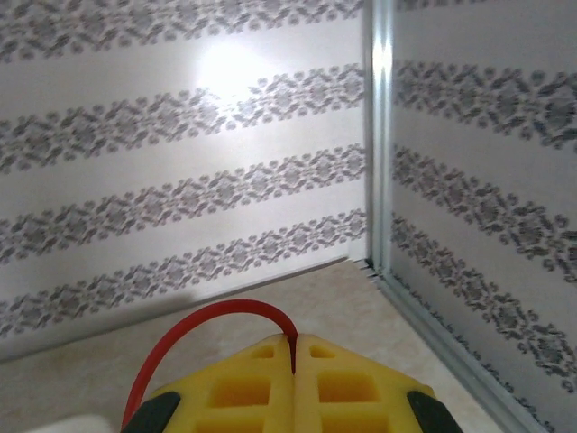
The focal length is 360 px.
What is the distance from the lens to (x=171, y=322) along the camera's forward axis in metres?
0.627

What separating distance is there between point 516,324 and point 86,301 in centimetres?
65.8

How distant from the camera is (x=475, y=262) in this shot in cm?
49.4

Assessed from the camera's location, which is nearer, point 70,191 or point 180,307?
point 70,191

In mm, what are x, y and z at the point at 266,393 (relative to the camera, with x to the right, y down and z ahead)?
(-4, 34, 70)

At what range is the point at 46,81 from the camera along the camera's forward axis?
46.2cm

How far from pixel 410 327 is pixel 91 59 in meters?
0.600

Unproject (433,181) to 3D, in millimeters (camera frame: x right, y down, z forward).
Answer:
(220, -59, 539)

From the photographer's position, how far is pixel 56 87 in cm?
46.8

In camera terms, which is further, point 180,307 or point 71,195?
point 180,307

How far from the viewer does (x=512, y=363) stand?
471 millimetres

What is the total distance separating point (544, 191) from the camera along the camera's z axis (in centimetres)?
36.8

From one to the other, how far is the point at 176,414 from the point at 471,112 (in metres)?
0.477

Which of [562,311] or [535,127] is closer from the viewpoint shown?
[535,127]

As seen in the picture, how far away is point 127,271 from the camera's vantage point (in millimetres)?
606

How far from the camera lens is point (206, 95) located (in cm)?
53.0

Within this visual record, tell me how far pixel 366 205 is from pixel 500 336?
322mm
